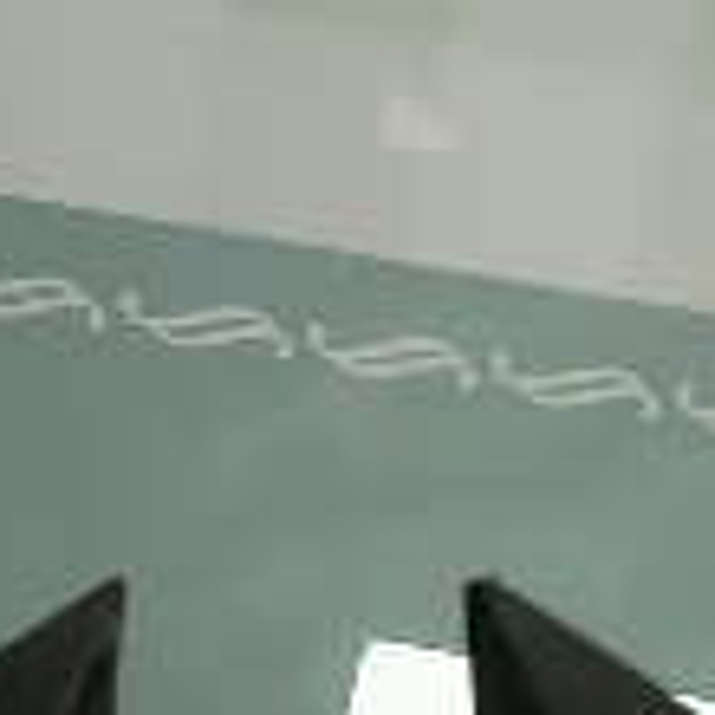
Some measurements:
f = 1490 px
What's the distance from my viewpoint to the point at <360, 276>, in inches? About 10.8 inches
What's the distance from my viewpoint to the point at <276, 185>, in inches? About 10.4 inches
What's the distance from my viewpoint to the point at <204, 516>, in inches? About 11.6 inches
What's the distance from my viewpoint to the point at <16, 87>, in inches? About 10.0 inches
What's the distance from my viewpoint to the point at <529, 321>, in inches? About 11.0 inches
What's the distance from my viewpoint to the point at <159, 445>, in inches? About 11.3 inches
